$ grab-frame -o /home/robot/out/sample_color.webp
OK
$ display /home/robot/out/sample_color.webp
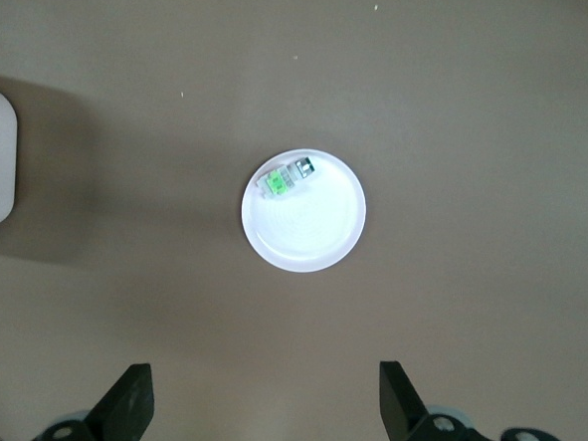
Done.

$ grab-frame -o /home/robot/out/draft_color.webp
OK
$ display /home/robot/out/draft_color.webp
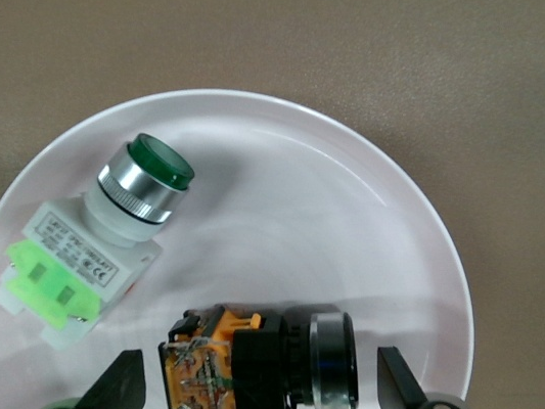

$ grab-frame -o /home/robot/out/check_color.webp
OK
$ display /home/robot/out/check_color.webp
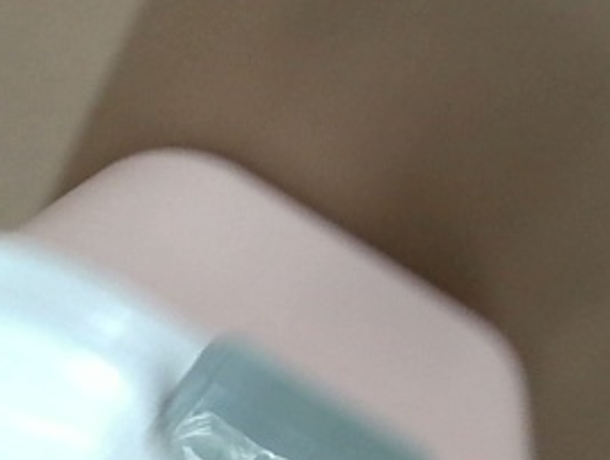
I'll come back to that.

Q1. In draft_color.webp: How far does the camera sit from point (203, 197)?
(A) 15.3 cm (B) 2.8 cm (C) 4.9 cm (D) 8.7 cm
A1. (A)

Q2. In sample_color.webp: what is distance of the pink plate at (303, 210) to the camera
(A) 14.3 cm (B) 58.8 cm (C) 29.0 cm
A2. (B)

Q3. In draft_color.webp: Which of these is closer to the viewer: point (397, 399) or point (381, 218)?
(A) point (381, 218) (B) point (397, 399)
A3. (B)

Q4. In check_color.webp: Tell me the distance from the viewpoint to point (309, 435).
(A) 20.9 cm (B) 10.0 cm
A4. (A)

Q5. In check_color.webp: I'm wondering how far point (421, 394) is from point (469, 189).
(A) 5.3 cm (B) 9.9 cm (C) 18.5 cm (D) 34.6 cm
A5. (B)

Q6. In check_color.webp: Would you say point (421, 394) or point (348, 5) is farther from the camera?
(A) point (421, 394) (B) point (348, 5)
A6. (B)

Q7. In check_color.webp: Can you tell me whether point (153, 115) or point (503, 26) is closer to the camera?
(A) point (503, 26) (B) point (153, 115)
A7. (A)

